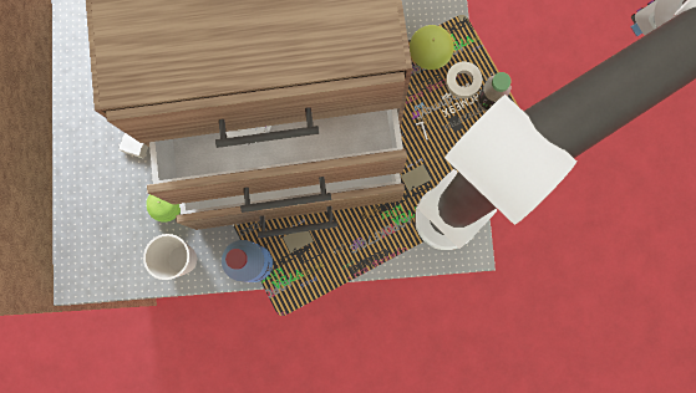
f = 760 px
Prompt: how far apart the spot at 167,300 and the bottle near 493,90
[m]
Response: 1.09

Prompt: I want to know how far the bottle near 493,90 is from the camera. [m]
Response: 1.24

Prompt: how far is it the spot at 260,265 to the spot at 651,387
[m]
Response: 1.21

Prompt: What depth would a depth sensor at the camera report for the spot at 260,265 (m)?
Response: 1.18

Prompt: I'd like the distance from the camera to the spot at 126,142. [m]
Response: 1.32

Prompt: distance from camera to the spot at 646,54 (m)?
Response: 0.71

